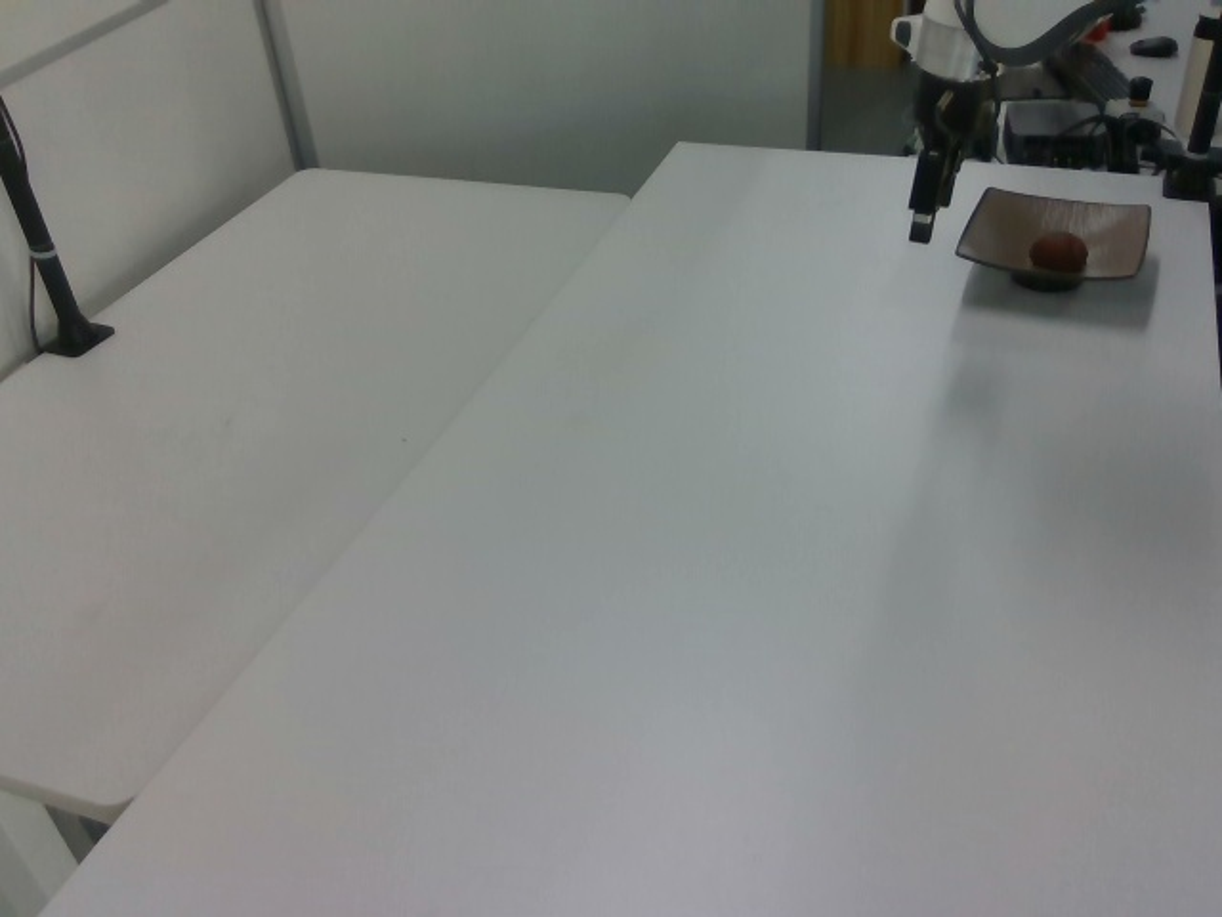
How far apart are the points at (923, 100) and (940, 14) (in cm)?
8.8
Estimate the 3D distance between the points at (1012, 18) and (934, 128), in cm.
20.0
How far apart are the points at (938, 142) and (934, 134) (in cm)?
0.9
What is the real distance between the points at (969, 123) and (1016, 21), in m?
0.189
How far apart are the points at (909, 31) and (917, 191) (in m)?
0.159
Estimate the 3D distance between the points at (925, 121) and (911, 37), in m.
0.084
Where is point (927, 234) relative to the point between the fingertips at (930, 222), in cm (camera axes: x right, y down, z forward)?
-1.8, 2.2, -5.1
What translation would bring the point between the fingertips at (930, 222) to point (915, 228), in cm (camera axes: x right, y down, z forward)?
-2.9, 1.6, -4.9
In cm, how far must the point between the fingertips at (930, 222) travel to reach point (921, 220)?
6.1
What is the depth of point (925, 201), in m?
1.176
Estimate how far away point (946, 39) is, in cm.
110.3
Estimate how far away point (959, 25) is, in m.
1.090
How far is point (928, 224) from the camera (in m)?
1.201
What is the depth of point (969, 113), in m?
1.144
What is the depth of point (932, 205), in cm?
116.9
